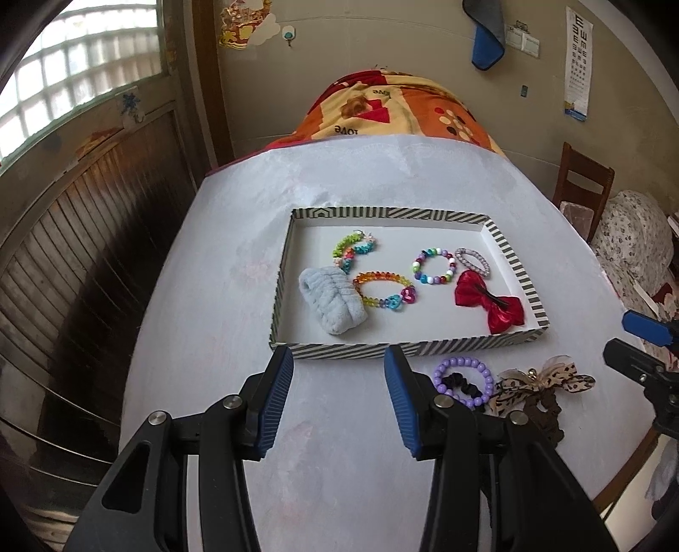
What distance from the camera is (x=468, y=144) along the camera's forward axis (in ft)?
1.68

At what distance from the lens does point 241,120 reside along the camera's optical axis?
2.253 feet

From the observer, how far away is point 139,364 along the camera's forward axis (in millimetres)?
246

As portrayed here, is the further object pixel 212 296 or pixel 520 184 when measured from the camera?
pixel 520 184

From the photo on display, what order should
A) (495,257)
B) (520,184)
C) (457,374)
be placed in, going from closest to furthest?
(457,374) → (495,257) → (520,184)

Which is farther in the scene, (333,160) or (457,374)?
(333,160)

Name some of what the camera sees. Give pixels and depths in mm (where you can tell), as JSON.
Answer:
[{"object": "slatted wall", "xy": [85, 238]}, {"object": "patterned cloth", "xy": [399, 106], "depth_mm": 555}, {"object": "light blue scrunchie", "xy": [333, 299], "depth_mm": 273}, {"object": "leopard bow", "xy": [539, 382], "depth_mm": 217}, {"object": "clear hair tie", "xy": [472, 261]}, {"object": "striped shallow box", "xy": [516, 266], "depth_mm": 320}]

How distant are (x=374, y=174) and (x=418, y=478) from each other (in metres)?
0.48

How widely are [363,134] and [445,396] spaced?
57.0cm

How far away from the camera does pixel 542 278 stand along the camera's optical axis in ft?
1.13

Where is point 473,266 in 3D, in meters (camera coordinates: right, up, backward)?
(0.190, 0.026, -0.336)

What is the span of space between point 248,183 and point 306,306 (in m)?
0.30

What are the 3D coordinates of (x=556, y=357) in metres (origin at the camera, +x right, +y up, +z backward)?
(0.287, -0.096, -0.246)

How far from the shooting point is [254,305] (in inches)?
12.23

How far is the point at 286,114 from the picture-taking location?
0.69 m

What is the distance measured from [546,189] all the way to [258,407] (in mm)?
1353

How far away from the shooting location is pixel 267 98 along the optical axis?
0.64 metres

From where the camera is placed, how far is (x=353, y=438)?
0.21 meters
